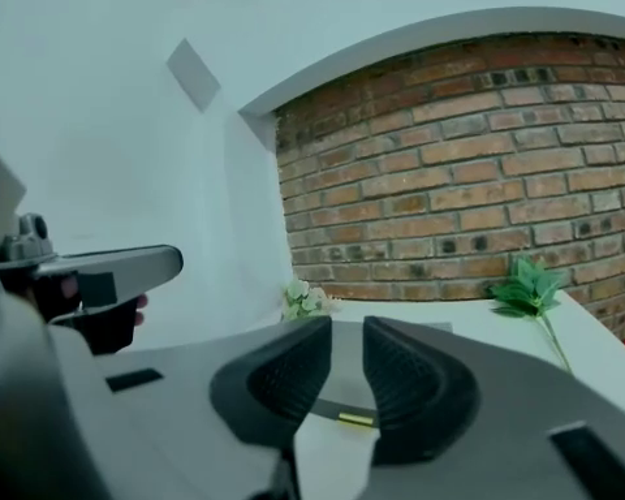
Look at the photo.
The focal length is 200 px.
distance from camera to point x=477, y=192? Roughly 34.6 cm.
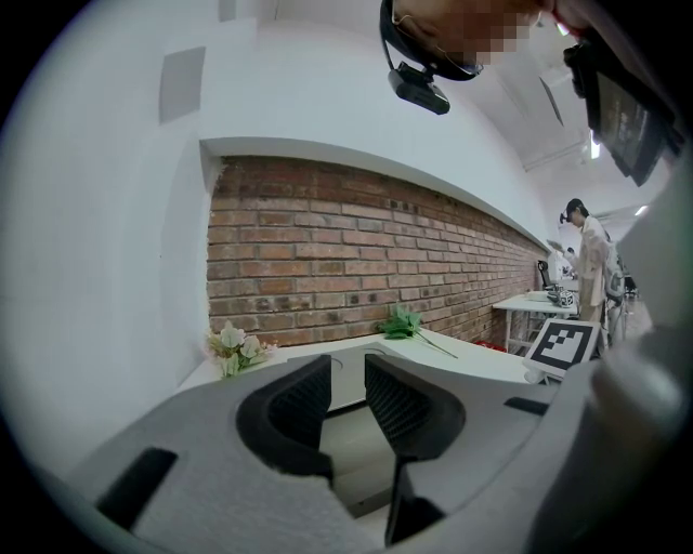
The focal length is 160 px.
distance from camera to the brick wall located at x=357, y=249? Roughly 62.4 cm.
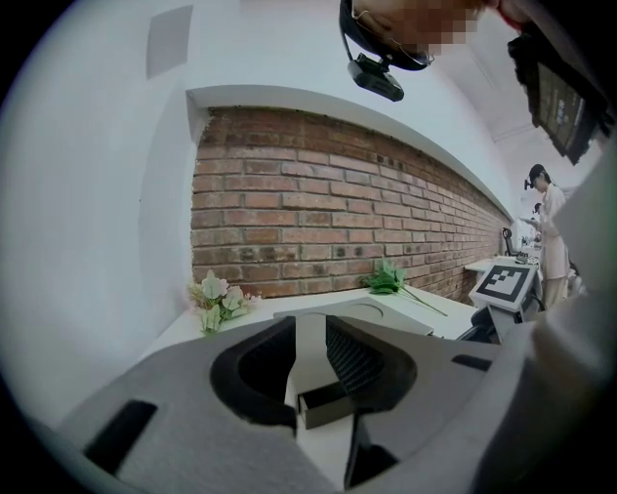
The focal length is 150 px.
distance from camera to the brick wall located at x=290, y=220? Roughly 47.8 cm.
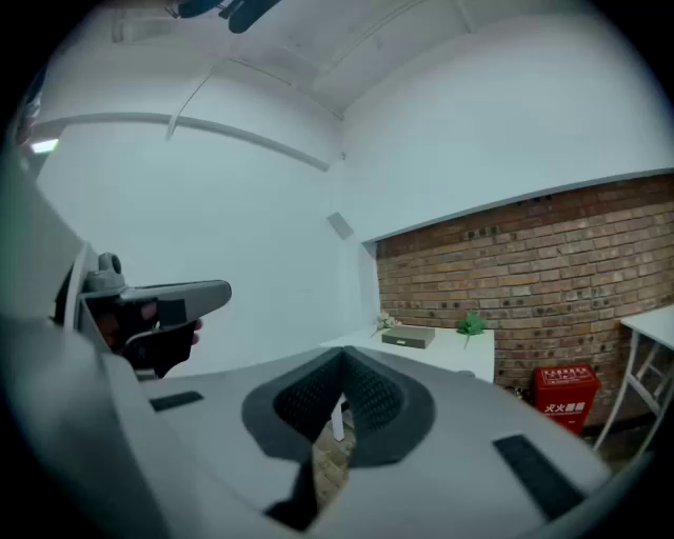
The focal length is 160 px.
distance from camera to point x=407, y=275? Roughly 110.3 cm.
